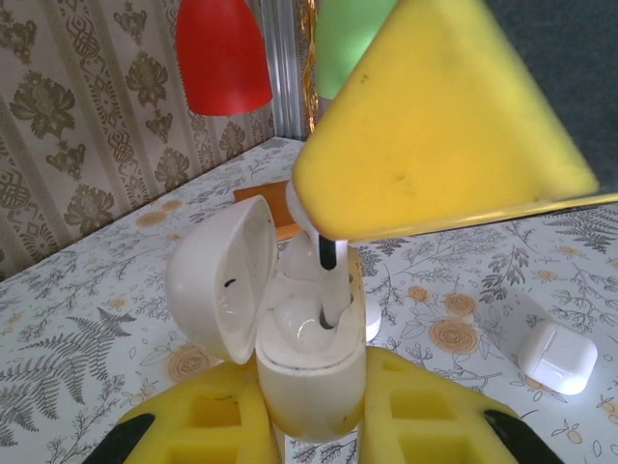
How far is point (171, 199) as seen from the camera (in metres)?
0.561

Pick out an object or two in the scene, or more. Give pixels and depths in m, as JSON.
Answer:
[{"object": "white charging case", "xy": [309, 372], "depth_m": 0.060}]

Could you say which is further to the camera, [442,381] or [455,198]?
[442,381]

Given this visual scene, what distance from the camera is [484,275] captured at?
0.384 m

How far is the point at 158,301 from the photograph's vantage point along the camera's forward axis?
377 mm

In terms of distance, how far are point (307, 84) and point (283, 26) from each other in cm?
32.5

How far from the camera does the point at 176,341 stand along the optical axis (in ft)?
1.085

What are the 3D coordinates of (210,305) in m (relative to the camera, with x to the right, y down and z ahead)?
(-0.016, 0.012, 0.061)

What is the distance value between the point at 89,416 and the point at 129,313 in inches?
4.14

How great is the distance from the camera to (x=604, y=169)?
4.2cm

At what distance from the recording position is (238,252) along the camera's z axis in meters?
0.075

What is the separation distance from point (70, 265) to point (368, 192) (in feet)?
1.570

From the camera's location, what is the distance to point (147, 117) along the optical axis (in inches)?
21.13

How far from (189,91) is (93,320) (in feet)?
0.771

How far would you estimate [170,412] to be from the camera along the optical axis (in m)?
0.062

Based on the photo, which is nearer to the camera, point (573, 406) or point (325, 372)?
point (325, 372)

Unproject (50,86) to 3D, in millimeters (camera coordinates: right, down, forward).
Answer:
(-299, -167, 425)

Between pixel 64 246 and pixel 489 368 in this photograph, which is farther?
pixel 64 246
